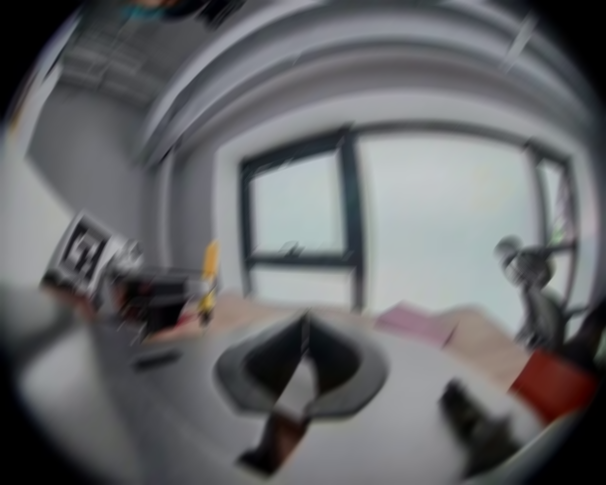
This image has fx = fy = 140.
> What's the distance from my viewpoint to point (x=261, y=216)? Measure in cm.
118.8
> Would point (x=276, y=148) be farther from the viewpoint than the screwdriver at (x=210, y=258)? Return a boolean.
true
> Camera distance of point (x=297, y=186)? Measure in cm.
103.8
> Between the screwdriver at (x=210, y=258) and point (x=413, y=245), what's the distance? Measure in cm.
101.0
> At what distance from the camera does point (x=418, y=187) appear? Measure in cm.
73.9
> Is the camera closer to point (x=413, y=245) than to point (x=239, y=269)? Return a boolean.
true
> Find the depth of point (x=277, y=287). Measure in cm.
114.8
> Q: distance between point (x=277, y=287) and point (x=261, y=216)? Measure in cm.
61.7
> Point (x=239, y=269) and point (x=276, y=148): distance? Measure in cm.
104.3
